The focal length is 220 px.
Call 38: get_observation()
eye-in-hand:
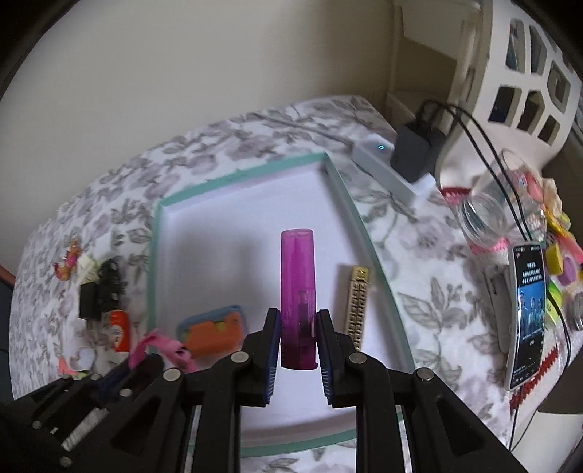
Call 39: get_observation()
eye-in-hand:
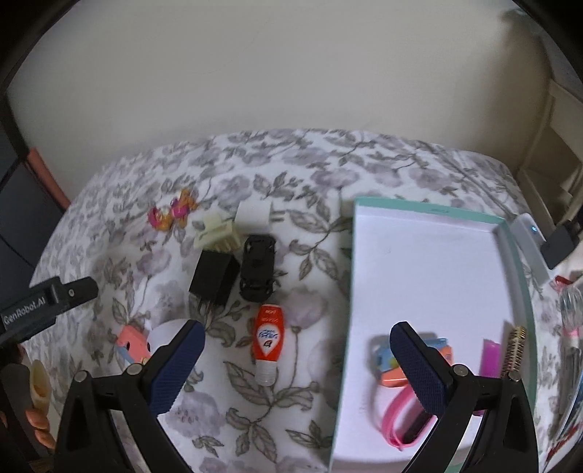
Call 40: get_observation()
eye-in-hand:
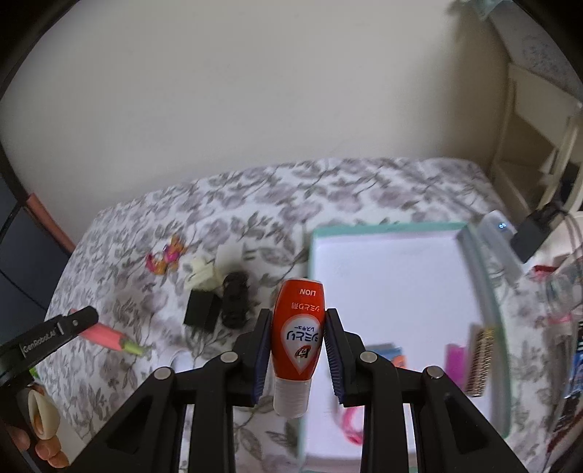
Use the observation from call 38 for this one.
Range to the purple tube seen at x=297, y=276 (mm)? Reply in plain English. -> About 122 mm from the camera.
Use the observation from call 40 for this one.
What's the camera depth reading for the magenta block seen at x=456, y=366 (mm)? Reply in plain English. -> Looks like 172 mm.
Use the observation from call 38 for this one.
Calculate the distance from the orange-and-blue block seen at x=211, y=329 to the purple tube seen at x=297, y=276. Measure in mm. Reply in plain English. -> The distance is about 109 mm.
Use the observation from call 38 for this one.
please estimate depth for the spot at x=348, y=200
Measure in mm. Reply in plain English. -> Around 223 mm.
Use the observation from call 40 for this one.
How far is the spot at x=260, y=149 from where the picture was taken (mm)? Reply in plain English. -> Estimated at 460 mm.
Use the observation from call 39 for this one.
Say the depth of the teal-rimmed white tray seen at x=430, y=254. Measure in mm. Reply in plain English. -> Approximately 227 mm.
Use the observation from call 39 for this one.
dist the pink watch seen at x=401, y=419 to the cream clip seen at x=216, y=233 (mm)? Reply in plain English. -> Roughly 274 mm in a straight line.
